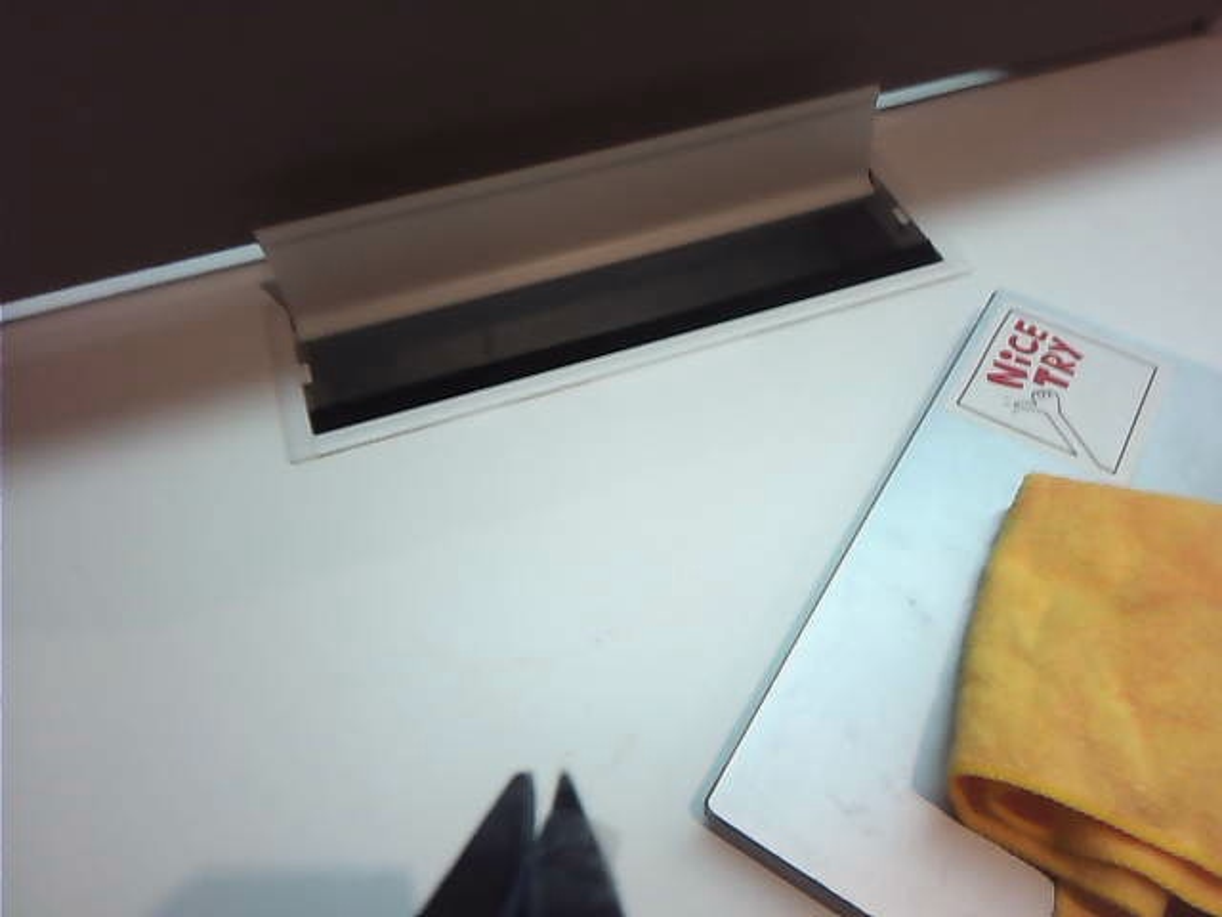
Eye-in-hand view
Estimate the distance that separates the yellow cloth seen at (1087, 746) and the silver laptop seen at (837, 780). ~8.7 cm
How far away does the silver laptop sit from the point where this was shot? ~33.0 cm
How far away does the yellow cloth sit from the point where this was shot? ~29.4 cm
